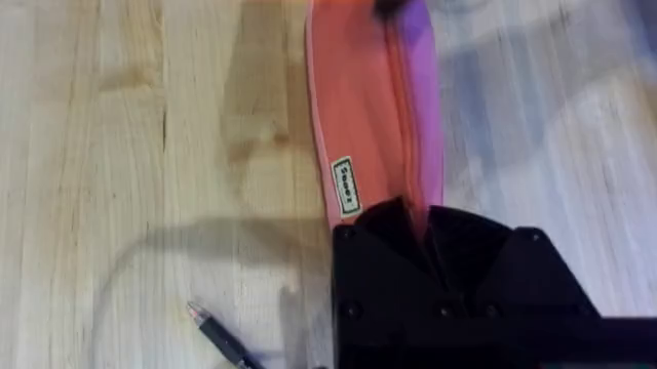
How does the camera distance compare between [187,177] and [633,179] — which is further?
[633,179]

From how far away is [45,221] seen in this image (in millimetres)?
254

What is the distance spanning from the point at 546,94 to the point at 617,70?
73 millimetres

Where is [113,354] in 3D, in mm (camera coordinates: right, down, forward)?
(-137, 107, 241)

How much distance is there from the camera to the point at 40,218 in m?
0.254

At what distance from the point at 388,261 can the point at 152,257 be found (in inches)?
7.25

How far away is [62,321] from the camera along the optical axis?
9.55 inches

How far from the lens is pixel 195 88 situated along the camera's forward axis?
0.928 ft

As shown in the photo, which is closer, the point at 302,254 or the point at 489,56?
the point at 302,254

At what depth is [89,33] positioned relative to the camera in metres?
0.284

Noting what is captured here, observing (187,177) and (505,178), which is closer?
(187,177)

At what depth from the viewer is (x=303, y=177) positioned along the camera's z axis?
0.277 metres

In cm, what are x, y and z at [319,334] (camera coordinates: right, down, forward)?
(-0.4, 10.0, 25.5)

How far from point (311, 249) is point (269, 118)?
0.104 metres

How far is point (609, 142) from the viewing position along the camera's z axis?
30.7 centimetres

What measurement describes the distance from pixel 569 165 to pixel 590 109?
0.056 metres

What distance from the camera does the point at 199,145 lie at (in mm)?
274
